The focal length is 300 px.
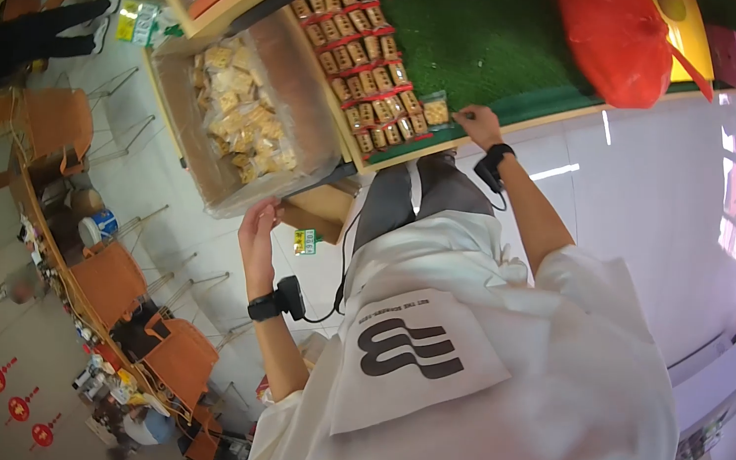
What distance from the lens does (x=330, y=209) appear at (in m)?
1.511

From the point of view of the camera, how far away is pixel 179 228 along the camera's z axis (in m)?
1.879

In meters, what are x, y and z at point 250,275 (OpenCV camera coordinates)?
(-0.182, 0.070, 0.444)

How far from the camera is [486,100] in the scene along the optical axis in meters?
0.622

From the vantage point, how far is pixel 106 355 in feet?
5.165

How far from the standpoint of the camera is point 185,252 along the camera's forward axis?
1.965 m

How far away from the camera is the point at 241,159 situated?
29.57 inches

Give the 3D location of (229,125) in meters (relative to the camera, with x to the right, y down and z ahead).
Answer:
(-0.349, -0.270, 0.686)

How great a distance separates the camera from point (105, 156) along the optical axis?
5.525 feet

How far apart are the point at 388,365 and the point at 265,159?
2.074ft

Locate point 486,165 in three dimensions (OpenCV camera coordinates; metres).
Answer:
(0.222, -0.120, 0.527)

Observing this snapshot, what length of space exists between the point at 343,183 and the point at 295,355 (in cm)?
109.4

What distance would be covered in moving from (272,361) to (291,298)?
106 mm

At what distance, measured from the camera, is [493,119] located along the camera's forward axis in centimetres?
53.5

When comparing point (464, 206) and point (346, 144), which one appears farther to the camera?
point (346, 144)

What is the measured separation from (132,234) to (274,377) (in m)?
2.296

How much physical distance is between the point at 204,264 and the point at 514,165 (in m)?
2.137

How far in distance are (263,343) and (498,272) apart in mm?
358

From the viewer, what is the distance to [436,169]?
975 millimetres

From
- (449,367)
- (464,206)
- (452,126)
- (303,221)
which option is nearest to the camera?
(449,367)

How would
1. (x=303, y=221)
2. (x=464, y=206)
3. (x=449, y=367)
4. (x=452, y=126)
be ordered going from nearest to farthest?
(x=449, y=367) < (x=464, y=206) < (x=452, y=126) < (x=303, y=221)

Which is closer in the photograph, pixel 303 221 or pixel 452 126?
pixel 452 126

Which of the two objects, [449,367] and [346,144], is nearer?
[449,367]
